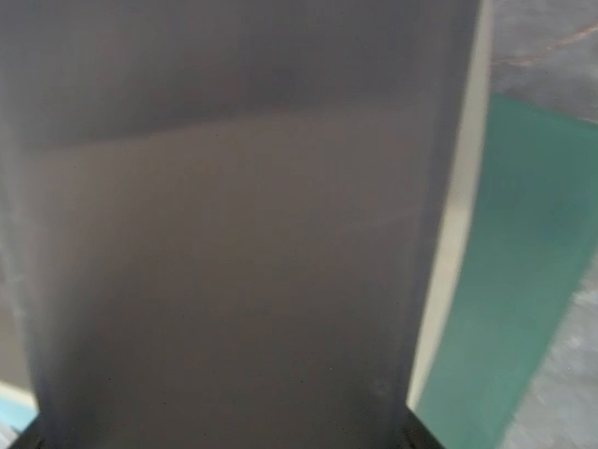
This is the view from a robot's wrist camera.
Input: Which object has the greater depth, the surface at (x=408, y=427) or the surface at (x=576, y=224)?
(a) the surface at (x=408, y=427)
(b) the surface at (x=576, y=224)
Output: b
Input: Okay, the surface at (x=592, y=440) versus the surface at (x=579, y=69): which one's closer to the camera?
(a) the surface at (x=592, y=440)
(b) the surface at (x=579, y=69)
Output: b
Input: Where along the depth axis is the surface at (x=560, y=19), counting from the camera?
(a) 69 mm
(b) 200 mm
(c) 140 mm
(d) 99 mm
Output: b
